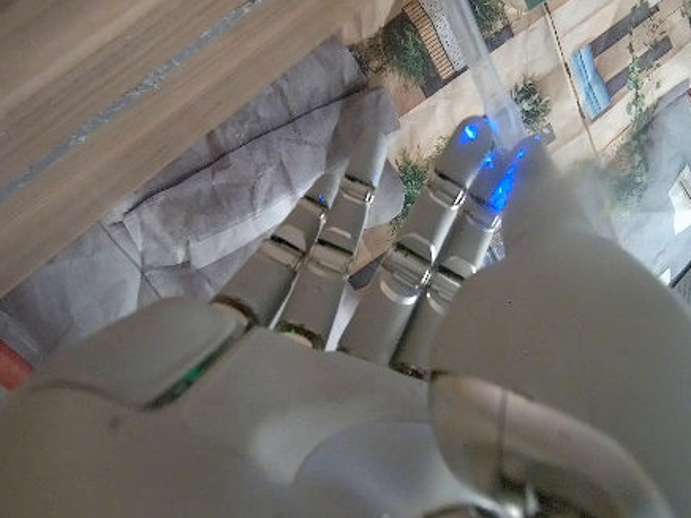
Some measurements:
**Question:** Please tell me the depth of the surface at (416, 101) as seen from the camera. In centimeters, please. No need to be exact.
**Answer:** about 57 cm

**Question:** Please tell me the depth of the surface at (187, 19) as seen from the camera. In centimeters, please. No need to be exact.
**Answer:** about 25 cm

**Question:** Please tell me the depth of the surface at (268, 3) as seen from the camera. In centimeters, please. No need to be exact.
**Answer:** about 31 cm

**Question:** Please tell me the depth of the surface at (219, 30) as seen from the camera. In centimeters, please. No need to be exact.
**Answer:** about 29 cm

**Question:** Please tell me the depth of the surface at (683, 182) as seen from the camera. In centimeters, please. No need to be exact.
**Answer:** about 73 cm

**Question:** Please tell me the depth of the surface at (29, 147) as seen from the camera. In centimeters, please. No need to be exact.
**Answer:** about 25 cm

